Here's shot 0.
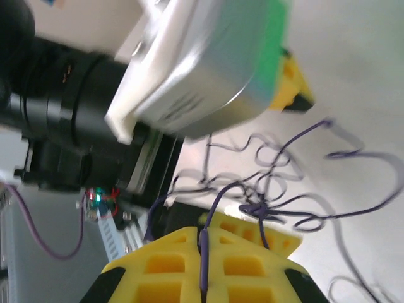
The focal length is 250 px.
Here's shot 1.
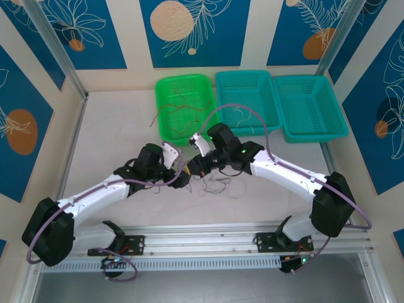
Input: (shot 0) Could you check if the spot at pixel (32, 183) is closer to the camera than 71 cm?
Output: yes
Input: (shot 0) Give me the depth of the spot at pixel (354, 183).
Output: It's about 22.2 cm away.
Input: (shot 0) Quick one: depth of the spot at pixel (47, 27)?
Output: Roughly 49.1 cm.
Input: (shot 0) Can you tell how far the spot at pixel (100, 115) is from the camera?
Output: I'd estimate 11.8 cm.
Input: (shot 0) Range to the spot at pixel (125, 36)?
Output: The depth is 57.4 cm.
